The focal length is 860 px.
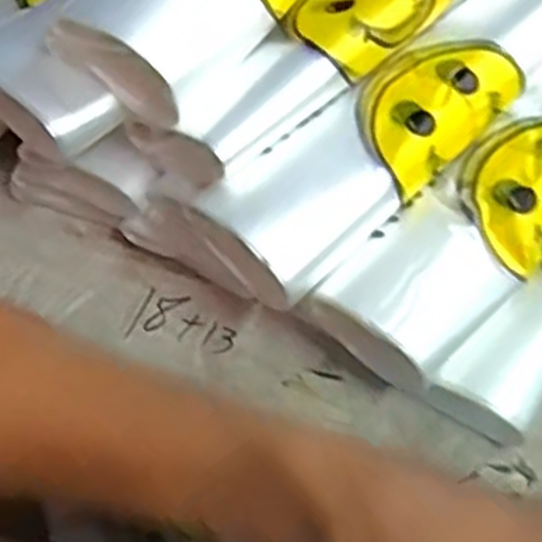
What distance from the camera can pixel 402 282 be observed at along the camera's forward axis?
0.481 m

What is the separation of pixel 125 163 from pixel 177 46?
87 mm

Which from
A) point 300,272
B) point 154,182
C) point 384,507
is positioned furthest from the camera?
point 154,182

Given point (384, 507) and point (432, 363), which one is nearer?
point (384, 507)

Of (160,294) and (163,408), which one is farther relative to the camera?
(160,294)

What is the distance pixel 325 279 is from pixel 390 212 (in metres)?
0.057

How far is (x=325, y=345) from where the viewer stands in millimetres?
537

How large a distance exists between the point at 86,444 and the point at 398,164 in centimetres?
27.9

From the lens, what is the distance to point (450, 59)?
534mm

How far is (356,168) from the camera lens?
0.495m

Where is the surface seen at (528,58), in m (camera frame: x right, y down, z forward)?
(0.163, -0.134, 0.558)

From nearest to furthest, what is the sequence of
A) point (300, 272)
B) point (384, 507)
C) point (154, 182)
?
point (384, 507)
point (300, 272)
point (154, 182)

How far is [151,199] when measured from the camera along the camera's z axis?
1.753 ft

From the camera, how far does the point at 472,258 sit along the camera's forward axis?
1.636ft

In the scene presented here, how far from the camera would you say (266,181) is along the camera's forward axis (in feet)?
1.588

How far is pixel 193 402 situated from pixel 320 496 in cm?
5.1

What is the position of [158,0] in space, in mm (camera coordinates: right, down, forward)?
(-61, -147, 480)

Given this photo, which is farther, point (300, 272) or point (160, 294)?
point (160, 294)

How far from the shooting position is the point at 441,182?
0.521m

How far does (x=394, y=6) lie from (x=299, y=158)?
0.112 meters

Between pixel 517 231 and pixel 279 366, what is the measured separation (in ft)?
0.528

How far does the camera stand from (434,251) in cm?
49.8

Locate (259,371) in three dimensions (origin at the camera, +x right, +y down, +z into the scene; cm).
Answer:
(-0.7, 6.2, 52.1)
